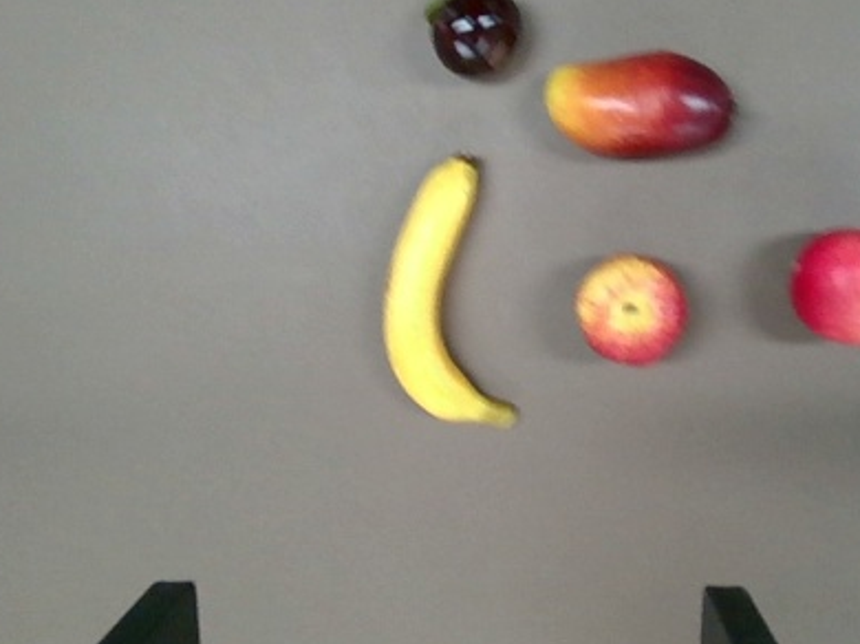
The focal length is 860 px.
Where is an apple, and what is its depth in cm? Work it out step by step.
Pixel: (631, 303)
Endpoints: (631, 254), (631, 365)
Size in the image = 365 - 254 = 111 px
Physical size ~ 7.1 cm
Depth = focal length * physical size / size in the image = 860 * 7.1 / 111 = 55.0 cm
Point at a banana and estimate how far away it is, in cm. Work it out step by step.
Pixel: (424, 369)
Endpoints: (420, 187), (457, 420)
Size in the image = sqrt((457 - 420)**2 + (420 - 187)**2) = 236 px
Physical size ~ 16.4 cm
Depth = focal length * physical size / size in the image = 860 * 16.4 / 236 = 59.8 cm
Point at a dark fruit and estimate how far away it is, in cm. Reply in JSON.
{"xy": [475, 20], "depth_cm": 54.8}
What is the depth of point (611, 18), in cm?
58.4
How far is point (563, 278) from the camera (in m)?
0.609
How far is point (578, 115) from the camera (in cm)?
55.1
